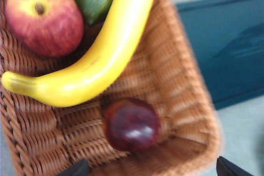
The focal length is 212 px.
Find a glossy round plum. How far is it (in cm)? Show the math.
Location: (131, 124)
Endpoints: (104, 128), (159, 120)
Span in pixels = √((159 − 104)² + (128 − 120)²) = 56 px
Physical span ≈ 5.7 cm
Distance from the camera = focal length × physical span / span in pixels = 212 × 5.7 / 56 = 21.6 cm
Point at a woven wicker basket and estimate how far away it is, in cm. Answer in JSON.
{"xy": [187, 94], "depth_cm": 24.2}
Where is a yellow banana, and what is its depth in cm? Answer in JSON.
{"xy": [94, 61], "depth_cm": 22.3}
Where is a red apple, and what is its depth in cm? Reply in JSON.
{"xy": [44, 24], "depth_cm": 19.6}
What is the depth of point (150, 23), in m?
0.263
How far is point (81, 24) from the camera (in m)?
0.218
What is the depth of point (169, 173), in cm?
21.0
